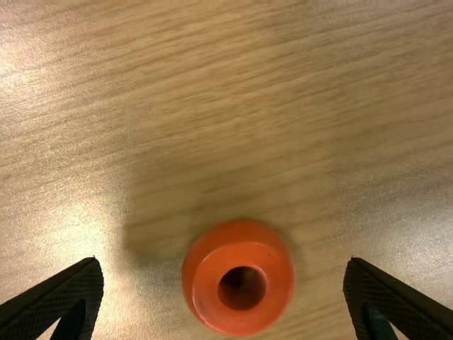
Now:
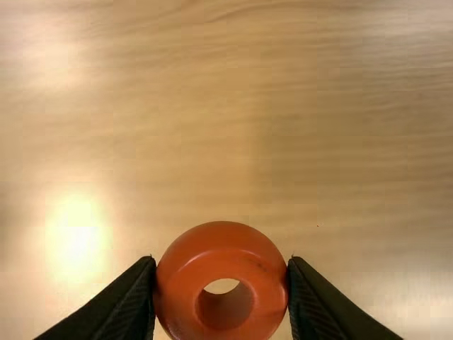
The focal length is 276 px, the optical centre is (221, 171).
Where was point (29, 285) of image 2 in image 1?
out of view
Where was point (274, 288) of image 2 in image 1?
moved
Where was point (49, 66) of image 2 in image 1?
out of view
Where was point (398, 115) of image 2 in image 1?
[410, 63]
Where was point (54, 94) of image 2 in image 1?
out of view
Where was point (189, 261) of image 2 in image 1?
moved
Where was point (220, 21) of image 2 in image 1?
out of view
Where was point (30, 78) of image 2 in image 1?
out of view
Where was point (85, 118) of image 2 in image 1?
out of view
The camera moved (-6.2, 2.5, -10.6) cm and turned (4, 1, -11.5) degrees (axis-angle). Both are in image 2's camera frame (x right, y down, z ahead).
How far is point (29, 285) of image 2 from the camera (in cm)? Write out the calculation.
Match in image 1: out of view, so can't triangulate
Depth ≈ 20.9 cm
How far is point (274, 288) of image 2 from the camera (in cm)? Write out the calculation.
Match in image 1: it moved, so can't triangulate
Depth ≈ 8.4 cm
